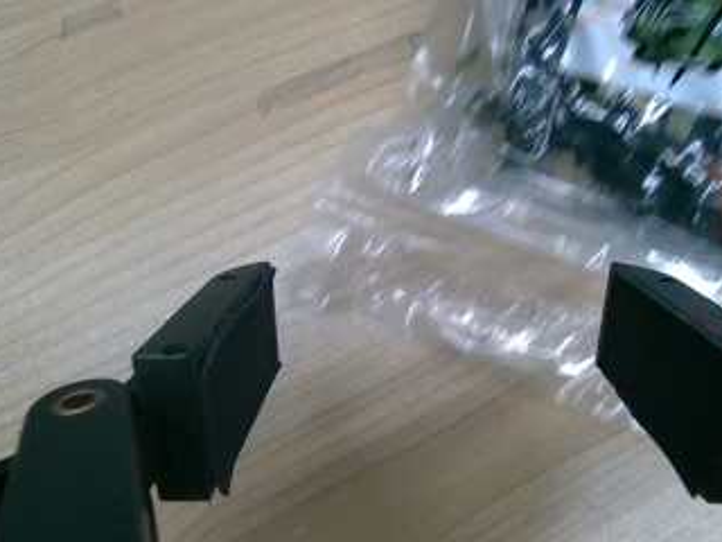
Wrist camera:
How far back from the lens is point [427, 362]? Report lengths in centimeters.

12.5 centimeters

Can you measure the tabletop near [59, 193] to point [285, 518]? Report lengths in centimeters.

11.2 centimeters

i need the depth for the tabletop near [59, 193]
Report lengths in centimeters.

14.7 centimeters

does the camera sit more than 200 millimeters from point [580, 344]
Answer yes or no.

No

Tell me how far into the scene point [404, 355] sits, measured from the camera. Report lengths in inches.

4.9 inches

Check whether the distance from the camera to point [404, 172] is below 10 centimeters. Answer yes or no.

No

